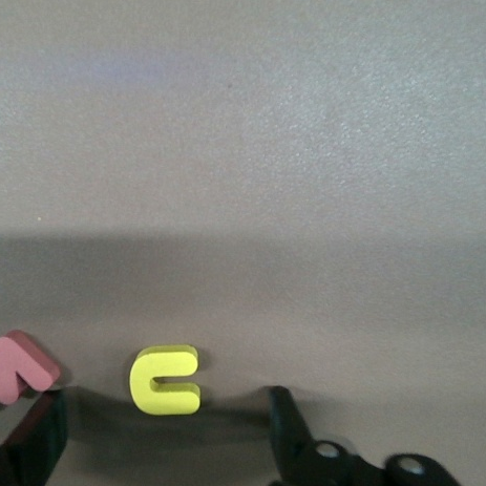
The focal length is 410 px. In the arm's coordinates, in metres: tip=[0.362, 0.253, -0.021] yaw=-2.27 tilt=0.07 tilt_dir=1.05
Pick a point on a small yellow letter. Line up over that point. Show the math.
Small yellow letter: pixel (155, 398)
Going straight down, the gripper lands at: (167, 400)
Gap right in the image ≈ -0.002 m
Gap up in the image ≈ 0.012 m
Image right, in the arm's axes = (cos(yaw), sin(yaw)) = (cos(-2.27), sin(-2.27)) = (-0.644, -0.765)
Image up, in the arm's axes = (-sin(yaw), cos(yaw)) = (0.765, -0.644)
Move = gap right * image right + gap up * image up = -0.002 * (-0.644, -0.765) + 0.012 * (0.765, -0.644) = (0.010, -0.006) m
New position = tip + move = (0.362, 0.253) + (0.010, -0.006) = (0.372, 0.247) m
Length of the move = sqrt(0.010^2 + (-0.006)^2) = 0.012 m
Lined up already (within 0.02 m)? 0.012 < 0.02, so yes
